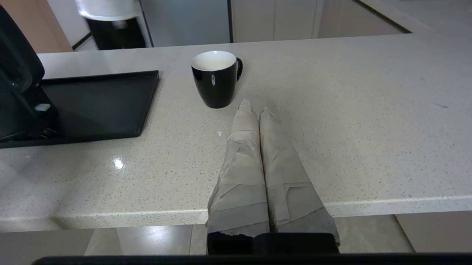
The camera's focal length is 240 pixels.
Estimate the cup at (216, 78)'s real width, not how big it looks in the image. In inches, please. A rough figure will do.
3 inches.
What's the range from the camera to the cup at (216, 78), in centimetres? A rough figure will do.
44 centimetres.
